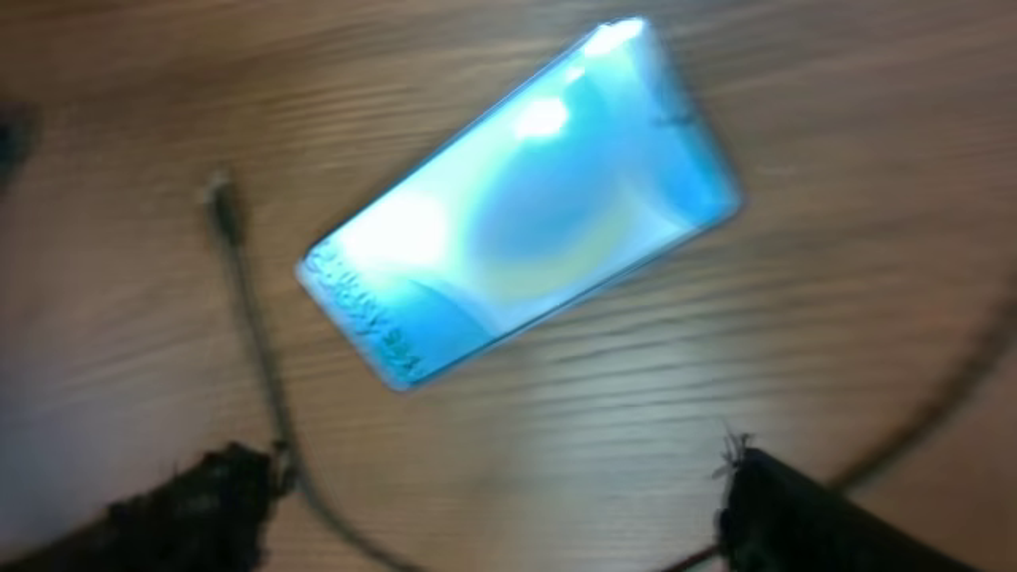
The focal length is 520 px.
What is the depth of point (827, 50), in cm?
15.9
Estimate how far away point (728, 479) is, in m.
0.223
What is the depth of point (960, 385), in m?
0.189
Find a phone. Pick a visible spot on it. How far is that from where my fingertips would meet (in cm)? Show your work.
Where the fingertips would meet: at (502, 473), depth ≈ 9.5 cm
Phone: at (580, 180), depth ≈ 17.9 cm
Forward = object depth - fingertip depth = 17.9 - 9.5 = 8.4 cm
Right of the fingertips ≈ 2.7 cm
Down from the fingertips ≈ -7.1 cm
Straight-line distance = √(forward² + right² + down²) = √(8.4² + 2.7² + (-7.1)²) = 11.3 cm
